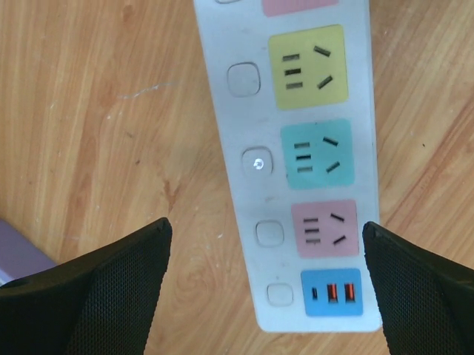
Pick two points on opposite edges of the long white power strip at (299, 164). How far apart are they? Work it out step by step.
Actual span ≈ 7.7 cm
Edge pixels: (226, 168), (376, 160)
Span in the image = sqrt((376 - 226)^2 + (168 - 160)^2) = 150 px
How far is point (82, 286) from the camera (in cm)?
7.6
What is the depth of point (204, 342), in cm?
26.0
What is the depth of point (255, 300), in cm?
19.9
